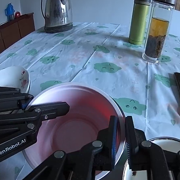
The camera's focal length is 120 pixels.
[INFO] camera depth of the steel kettle located at <57, 9>: 51.9cm
[INFO] camera depth of the cloud-print tablecloth located at <109, 61>: 34.0cm
[INFO] camera depth of the green flask located at <138, 21>: 37.1cm
[INFO] camera depth of the point at <37, 50>: 43.5cm
[INFO] camera depth of the point at <29, 27>: 203.0cm
[INFO] camera depth of the point at <91, 118>: 16.7cm
[INFO] camera distance difference the point at <121, 108> vs the point at <63, 137>: 5.7cm
